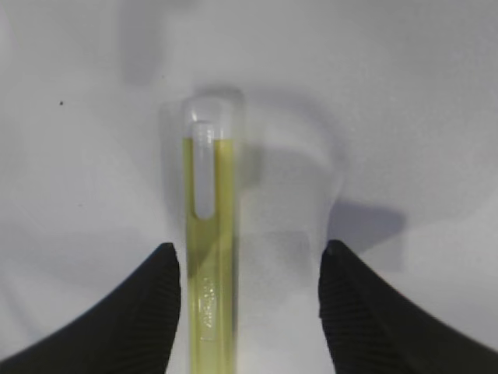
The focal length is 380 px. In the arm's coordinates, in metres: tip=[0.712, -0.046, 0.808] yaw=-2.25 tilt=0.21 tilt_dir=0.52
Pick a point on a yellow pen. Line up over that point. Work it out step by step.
Yellow pen: pixel (208, 257)
Spot straight below the gripper: (252, 236)
Offset right in the picture ≈ -0.015 m
Offset up in the picture ≈ -0.007 m
Picture right, in the arm's axes = (cos(yaw), sin(yaw)) = (cos(-2.25), sin(-2.25)) = (-0.628, -0.778)
Picture up, in the arm's axes = (-sin(yaw), cos(yaw)) = (0.778, -0.628)
Move = offset right × picture right + offset up × picture up = -0.015 × (-0.628, -0.778) + (-0.007) × (0.778, -0.628) = (0.004, 0.016) m
Goal = tip + move = (0.712, -0.046) + (0.004, 0.016) = (0.716, -0.030) m
Distance to move = √(0.004² + 0.016²) = 0.016 m
Lined up to begin with (within 0.02 m)? 0.016 < 0.02, so yes
